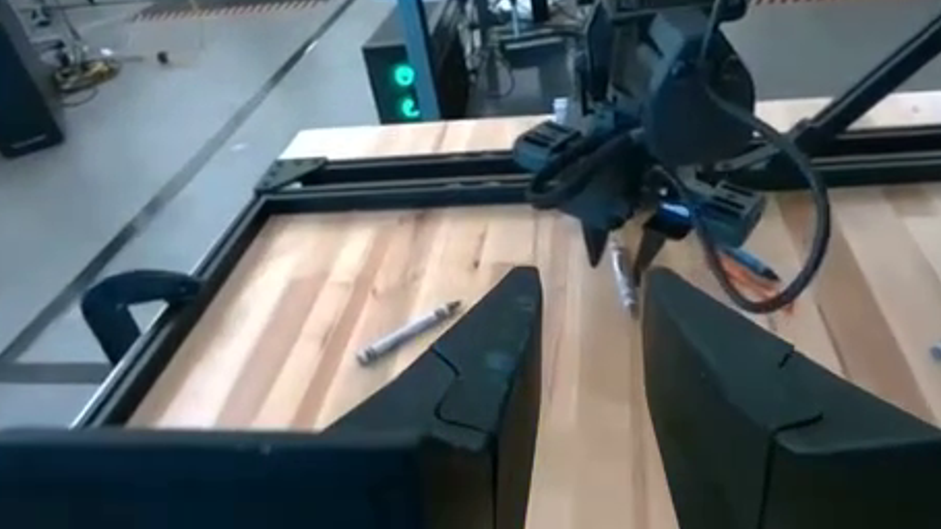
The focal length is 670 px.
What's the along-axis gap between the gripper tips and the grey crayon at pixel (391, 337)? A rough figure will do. The along-axis distance from the fingertips to the grey crayon at pixel (391, 337) works out to 34cm.
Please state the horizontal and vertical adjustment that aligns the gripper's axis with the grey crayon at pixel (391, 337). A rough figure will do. In the end effector's frame, pointing the fingers straight at the grey crayon at pixel (391, 337) calls for a shift of 12cm to the left and 23cm down.
